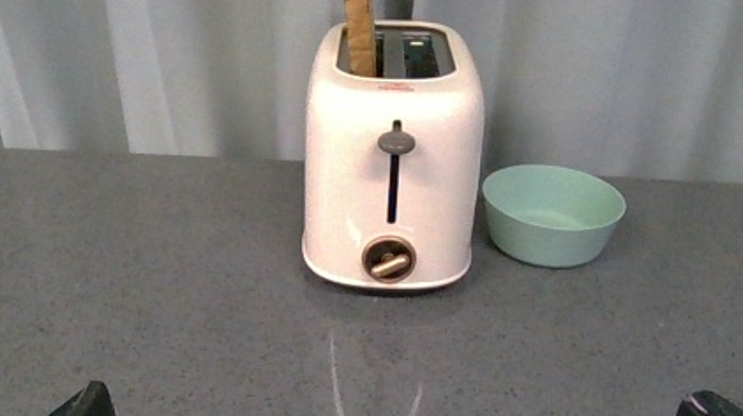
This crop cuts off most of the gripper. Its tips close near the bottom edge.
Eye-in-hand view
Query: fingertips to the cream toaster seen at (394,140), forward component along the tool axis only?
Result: roughly 354 millimetres
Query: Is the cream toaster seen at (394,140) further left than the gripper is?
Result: no
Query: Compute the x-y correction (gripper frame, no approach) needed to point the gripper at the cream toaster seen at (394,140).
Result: right by 36 millimetres, down by 88 millimetres
